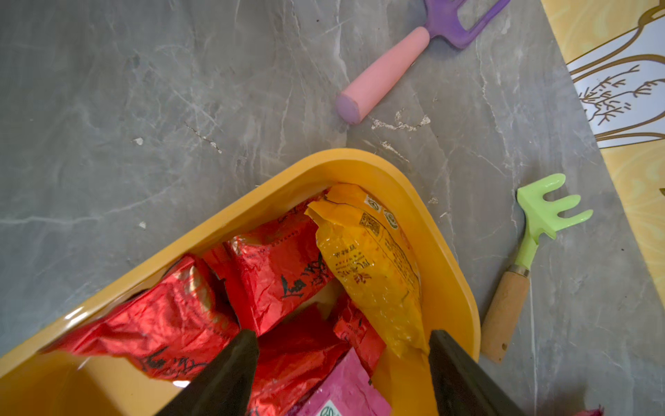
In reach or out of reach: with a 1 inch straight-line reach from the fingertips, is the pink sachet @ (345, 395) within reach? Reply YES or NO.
NO.
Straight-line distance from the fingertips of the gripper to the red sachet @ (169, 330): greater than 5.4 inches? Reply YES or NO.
NO.
